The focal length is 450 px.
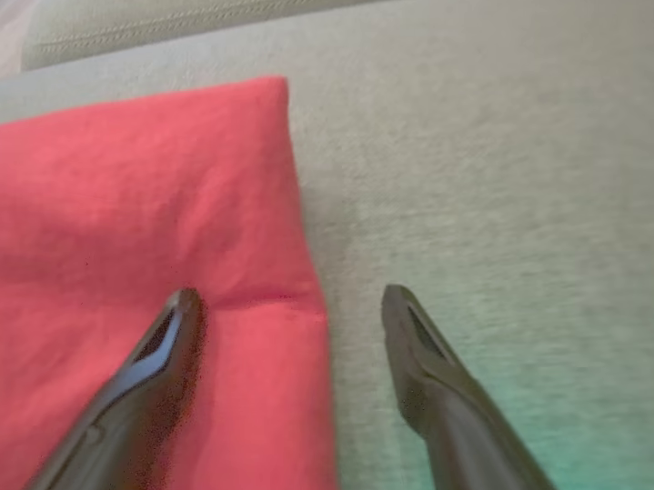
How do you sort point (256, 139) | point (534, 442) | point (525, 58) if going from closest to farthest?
point (534, 442), point (256, 139), point (525, 58)

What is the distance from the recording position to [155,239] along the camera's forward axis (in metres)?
0.10

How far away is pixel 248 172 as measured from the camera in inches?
4.34

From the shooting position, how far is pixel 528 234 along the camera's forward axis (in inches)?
5.04

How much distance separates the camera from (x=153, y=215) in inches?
4.07

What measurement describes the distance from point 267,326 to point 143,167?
50 mm

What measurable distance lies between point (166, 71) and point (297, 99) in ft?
0.28

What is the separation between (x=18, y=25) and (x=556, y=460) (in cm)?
189.2

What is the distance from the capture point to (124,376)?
3.09 inches

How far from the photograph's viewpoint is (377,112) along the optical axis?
0.570ft

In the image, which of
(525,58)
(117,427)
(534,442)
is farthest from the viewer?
(525,58)

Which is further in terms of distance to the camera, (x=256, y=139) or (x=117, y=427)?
(x=256, y=139)

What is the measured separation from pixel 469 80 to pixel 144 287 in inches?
5.86

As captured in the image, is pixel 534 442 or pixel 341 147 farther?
pixel 341 147

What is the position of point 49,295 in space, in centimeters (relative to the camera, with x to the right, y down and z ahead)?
(-6.5, 1.2, 9.9)

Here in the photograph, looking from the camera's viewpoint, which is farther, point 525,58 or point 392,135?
point 525,58

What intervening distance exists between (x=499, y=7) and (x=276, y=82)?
17.2 centimetres

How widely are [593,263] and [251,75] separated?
158 mm

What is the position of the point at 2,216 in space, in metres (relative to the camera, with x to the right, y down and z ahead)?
(-0.077, -0.007, 0.099)

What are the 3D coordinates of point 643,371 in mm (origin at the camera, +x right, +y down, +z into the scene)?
(68, 28, 101)

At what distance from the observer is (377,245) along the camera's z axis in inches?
5.05

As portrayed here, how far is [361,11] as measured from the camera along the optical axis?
26.1cm

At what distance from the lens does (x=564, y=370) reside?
0.10 m
